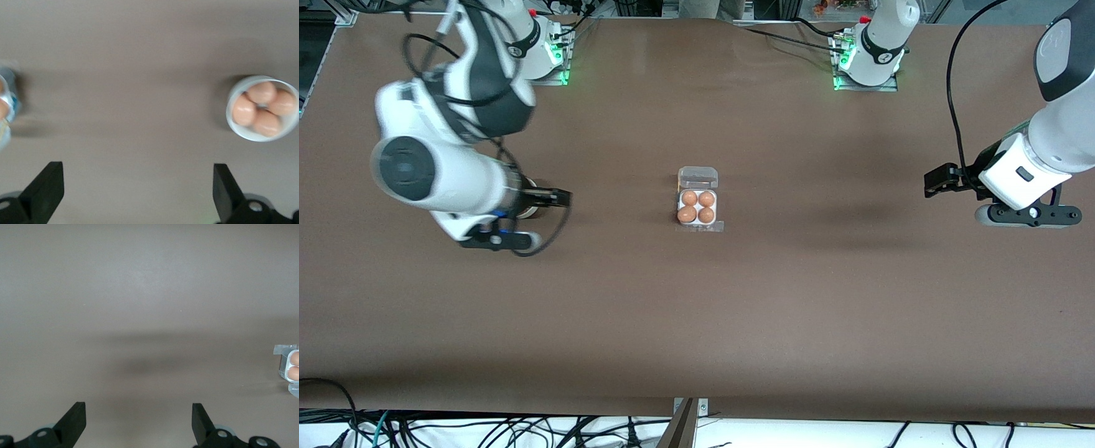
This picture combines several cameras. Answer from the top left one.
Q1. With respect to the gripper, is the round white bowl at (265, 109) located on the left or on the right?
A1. Right

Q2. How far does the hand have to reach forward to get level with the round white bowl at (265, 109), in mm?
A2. Roughly 281 millimetres

